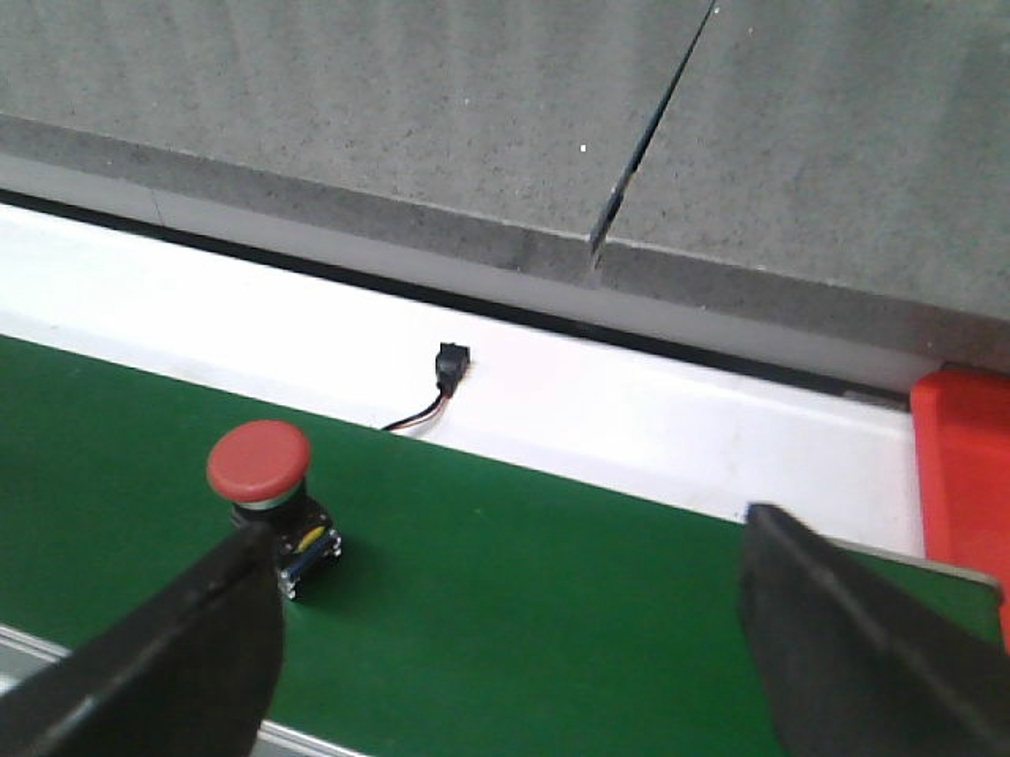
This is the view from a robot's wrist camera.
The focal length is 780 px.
hey, quick one: if someone slid the red tray at column 958, row 406 over to the red button, would it be getting closer to the camera or farther from it?
Options: closer | farther

closer

in this photo, which way does the red tray at column 958, row 406 have to slide to end up at the red button: right or left?
Options: left | right

left

Is the red button too wide to fit between the fingers when they open to 4.5 centimetres?
Options: Yes | No

No

